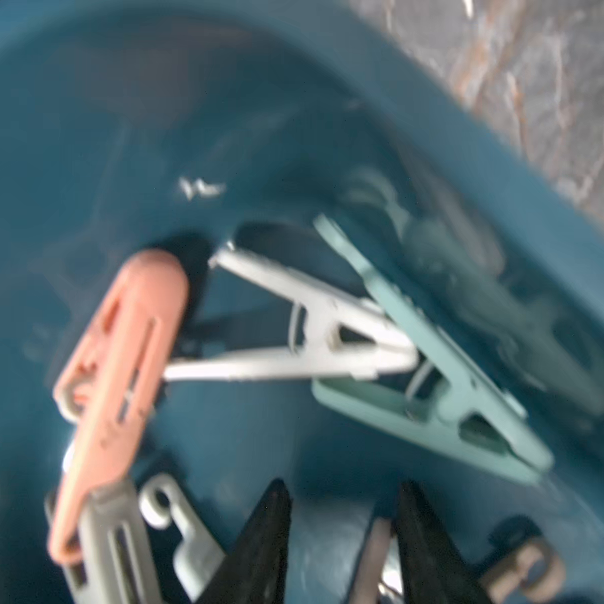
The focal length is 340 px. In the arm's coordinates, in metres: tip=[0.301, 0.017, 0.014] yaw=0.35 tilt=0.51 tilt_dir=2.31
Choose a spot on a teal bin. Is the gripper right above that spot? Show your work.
Teal bin: at (78, 107)
Where the gripper would land: (350, 493)
Offset right in the picture ≈ -0.033 m
Offset up in the picture ≈ 0.077 m
Picture right, in the arm's axes = (cos(yaw), sin(yaw)) = (cos(0.35), sin(0.35)) = (0.939, 0.343)
Picture up, in the arm's axes = (-sin(yaw), cos(yaw)) = (-0.343, 0.939)
Move = offset right × picture right + offset up × picture up = -0.033 × (0.939, 0.343) + 0.077 × (-0.343, 0.939) = (-0.057, 0.061) m
New position = tip + move = (0.301, 0.017) + (-0.057, 0.061) = (0.244, 0.078) m
Distance to move = √((-0.057)² + 0.061²) = 0.083 m
Lined up (within 0.02 m)? 0.083 ≥ 0.02, so no
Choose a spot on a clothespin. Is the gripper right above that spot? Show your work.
Clothespin: at (111, 374)
Where the gripper would land: (350, 493)
Offset right in the picture ≈ -0.056 m
Offset up in the picture ≈ 0.033 m
Picture right, in the arm's axes = (cos(yaw), sin(yaw)) = (cos(0.35), sin(0.35)) = (0.939, 0.343)
Picture up, in the arm's axes = (-sin(yaw), cos(yaw)) = (-0.343, 0.939)
Move = offset right × picture right + offset up × picture up = -0.056 × (0.939, 0.343) + 0.033 × (-0.343, 0.939) = (-0.064, 0.012) m
New position = tip + move = (0.301, 0.017) + (-0.064, 0.012) = (0.237, 0.029) m
Distance to move = √((-0.064)² + 0.012²) = 0.065 m
Lined up (within 0.02 m)? 0.065 ≥ 0.02, so no
